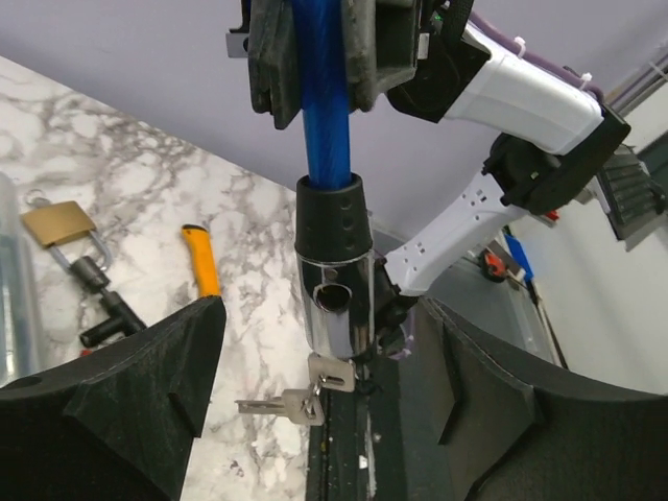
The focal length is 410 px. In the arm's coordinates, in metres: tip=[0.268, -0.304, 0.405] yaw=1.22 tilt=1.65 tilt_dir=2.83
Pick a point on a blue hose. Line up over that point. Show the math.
Blue hose: at (318, 30)
Spot straight below the gripper: (318, 307)
Gap right in the picture ≈ -0.042 m
Gap up in the picture ≈ 0.006 m
Picture right, in the arm's axes = (cos(yaw), sin(yaw)) = (cos(1.22), sin(1.22)) = (0.344, 0.939)
Picture up, in the arm's axes = (-sin(yaw), cos(yaw)) = (-0.939, 0.344)
Move = gap right · picture right + gap up · picture up = -0.042 · (0.344, 0.939) + 0.006 · (-0.939, 0.344) = (-0.020, -0.037) m
Goal = tip + move = (0.268, -0.304) + (-0.020, -0.037) = (0.248, -0.341) m
Distance to move = √((-0.020)² + (-0.037)²) = 0.042 m
Lined up before the move (within 0.02 m)? 0.042 ≥ 0.02, so no
